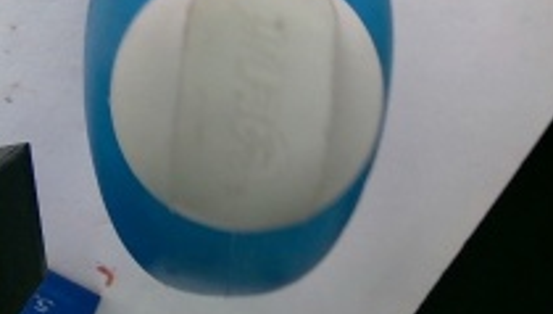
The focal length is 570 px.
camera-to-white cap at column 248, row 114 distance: 6.8 centimetres.
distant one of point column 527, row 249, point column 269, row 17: Point column 527, row 249.
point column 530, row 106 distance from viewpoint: 27.7 centimetres.
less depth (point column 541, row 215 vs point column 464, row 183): Point column 464, row 183.
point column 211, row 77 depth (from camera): 6.7 centimetres.
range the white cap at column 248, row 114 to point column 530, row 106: 24.4 centimetres.
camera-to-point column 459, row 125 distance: 27.6 centimetres.
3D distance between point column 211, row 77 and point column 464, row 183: 23.9 centimetres.
